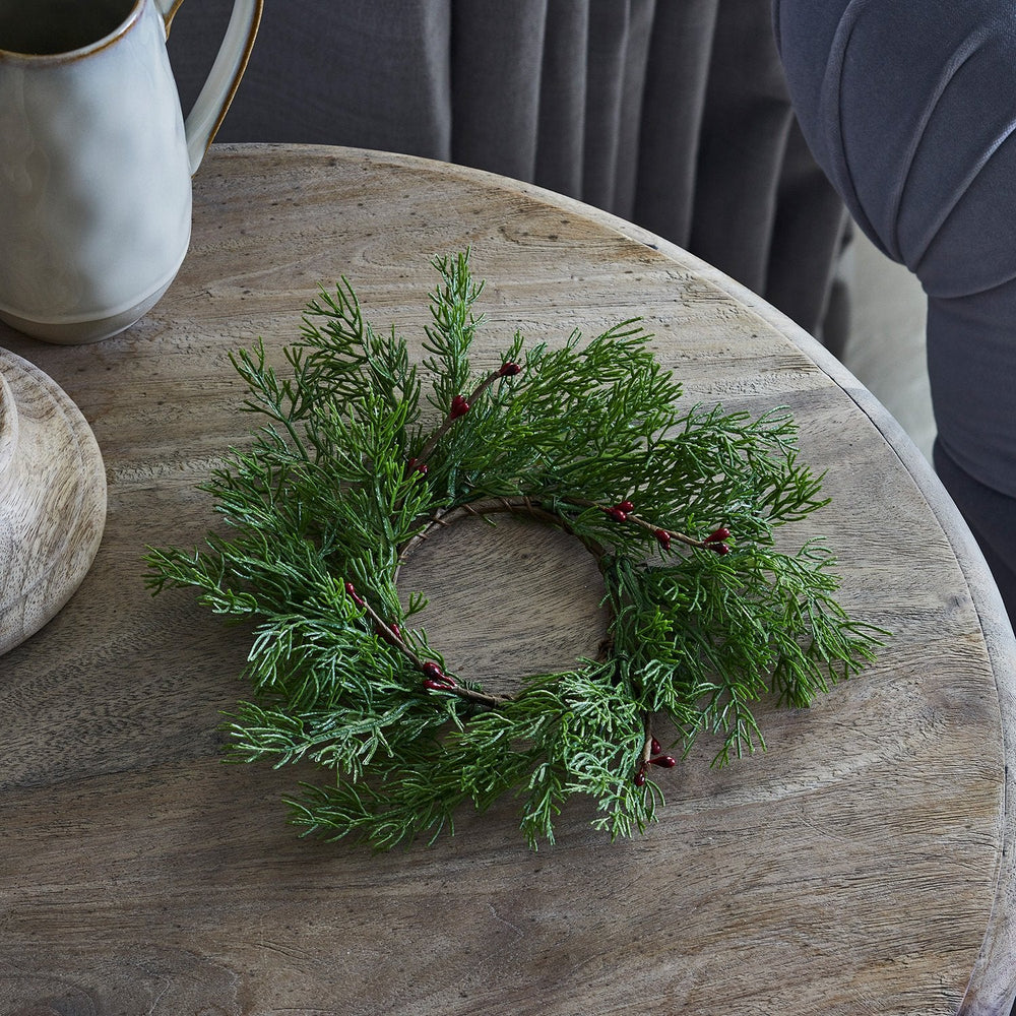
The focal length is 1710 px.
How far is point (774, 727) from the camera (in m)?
0.66
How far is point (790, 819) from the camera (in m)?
0.64
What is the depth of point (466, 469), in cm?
71.2
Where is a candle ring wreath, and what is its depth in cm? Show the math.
Location: (522, 464)
Edge pixels: (151, 551), (883, 632)
Apparent size = √((883 − 151)² + (632 − 551)²) = 736 px
Real size ≈ 29.0 cm
Distance from the camera = focal length × real size ÷ apparent size = 1710 × 29.0 ÷ 736 = 67.4 cm
